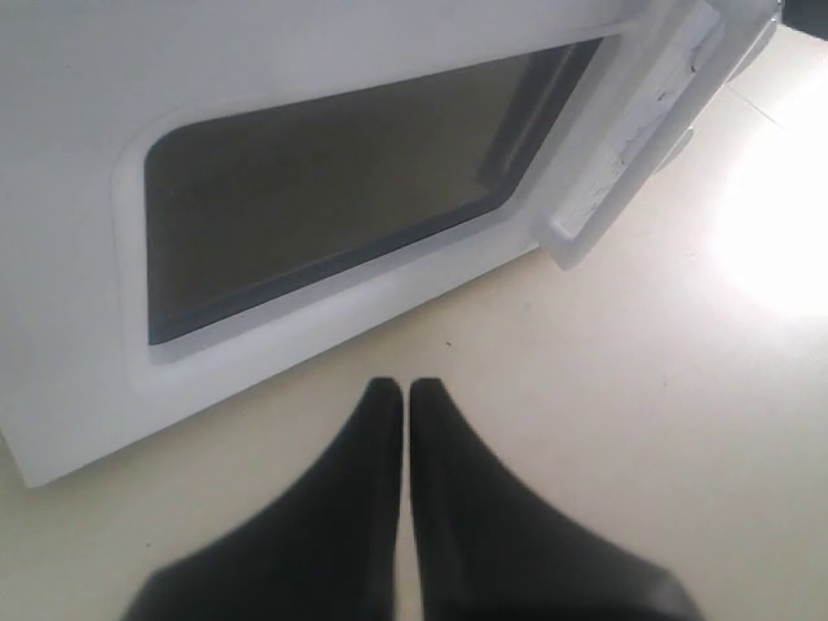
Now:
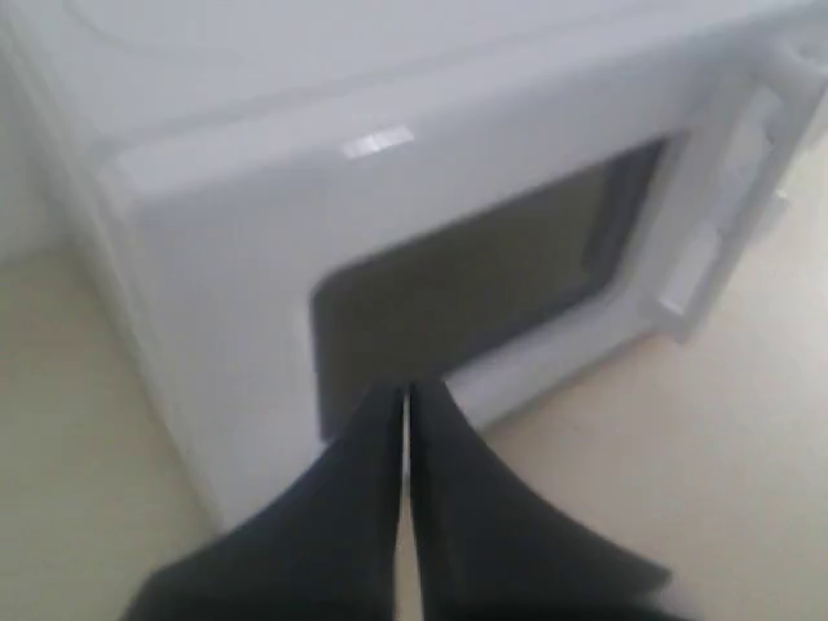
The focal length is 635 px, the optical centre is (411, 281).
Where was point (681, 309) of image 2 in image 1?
[572, 235]
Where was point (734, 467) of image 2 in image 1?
[596, 399]
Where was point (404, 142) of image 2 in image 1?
out of view
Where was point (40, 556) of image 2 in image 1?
out of view
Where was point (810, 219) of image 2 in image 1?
[693, 158]
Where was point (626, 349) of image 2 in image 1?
[507, 271]
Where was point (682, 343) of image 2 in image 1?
[565, 270]
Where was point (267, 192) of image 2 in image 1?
out of view
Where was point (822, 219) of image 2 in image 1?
[704, 160]
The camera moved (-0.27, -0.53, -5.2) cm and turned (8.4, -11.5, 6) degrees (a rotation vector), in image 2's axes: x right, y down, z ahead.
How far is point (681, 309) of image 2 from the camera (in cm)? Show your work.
In image 1: (572, 235)
Lens distortion: small
Without the rotation = (572, 235) rotated by (-8.4, 11.5, -6) degrees = (715, 304)
Disparity in x = 715 - 681 = 34 px
Pixels from centre = 715 - 411 = 304 px
Depth = (focal length × move right - pixels from centre × move ahead) / disparity = (635 × (-0.27) - 304 × (-5.2)) / 34 = (-171.45 - (-1580.8)) / 34 = 1409.35 / 34 = 41.5 cm
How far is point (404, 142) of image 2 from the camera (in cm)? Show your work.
In image 1: out of view, so can't triangulate
Depth ≈ 22.4 cm
